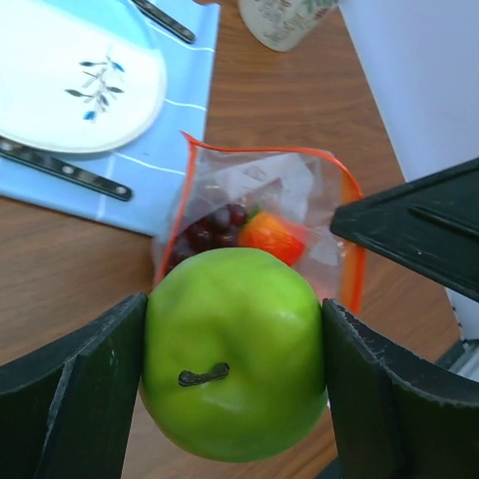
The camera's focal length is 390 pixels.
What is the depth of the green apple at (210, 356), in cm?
13.0
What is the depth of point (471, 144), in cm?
62.0
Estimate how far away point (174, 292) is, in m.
0.134
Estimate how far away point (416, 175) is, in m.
0.683
